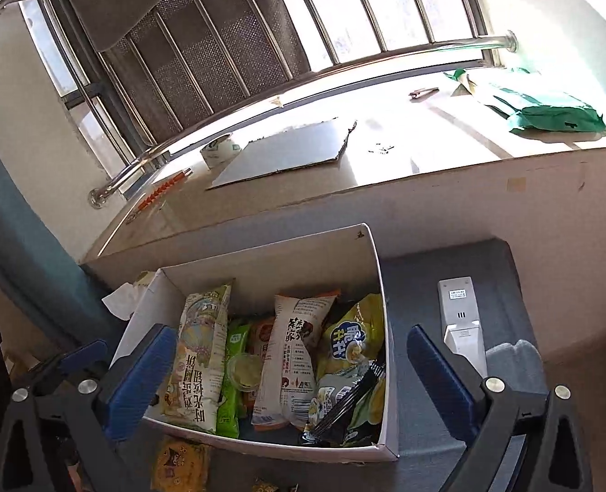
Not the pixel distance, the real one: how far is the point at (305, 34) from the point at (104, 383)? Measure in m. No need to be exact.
roughly 0.76 metres

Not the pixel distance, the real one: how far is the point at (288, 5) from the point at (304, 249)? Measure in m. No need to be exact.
roughly 0.64 metres

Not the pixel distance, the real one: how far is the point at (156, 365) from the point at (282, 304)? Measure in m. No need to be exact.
roughly 0.23 metres

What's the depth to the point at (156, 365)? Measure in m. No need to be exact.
roughly 0.08 metres

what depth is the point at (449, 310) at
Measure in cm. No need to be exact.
roughly 27 centimetres

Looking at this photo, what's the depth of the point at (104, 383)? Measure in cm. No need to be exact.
roughly 6 centimetres

